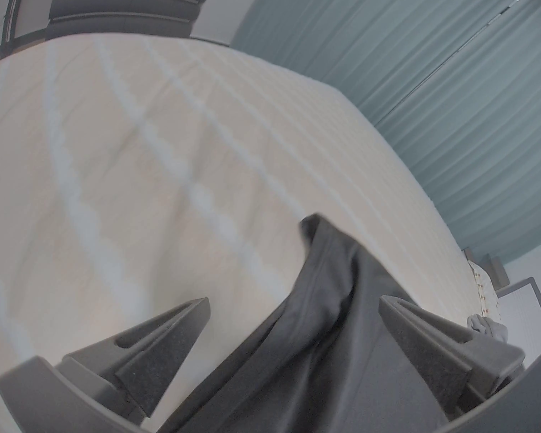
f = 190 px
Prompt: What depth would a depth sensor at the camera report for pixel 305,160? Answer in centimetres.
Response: 23.7

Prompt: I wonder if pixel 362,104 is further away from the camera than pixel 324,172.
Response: Yes.

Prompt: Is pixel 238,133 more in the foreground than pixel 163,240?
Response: No.

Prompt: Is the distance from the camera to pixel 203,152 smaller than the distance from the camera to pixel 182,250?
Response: No.

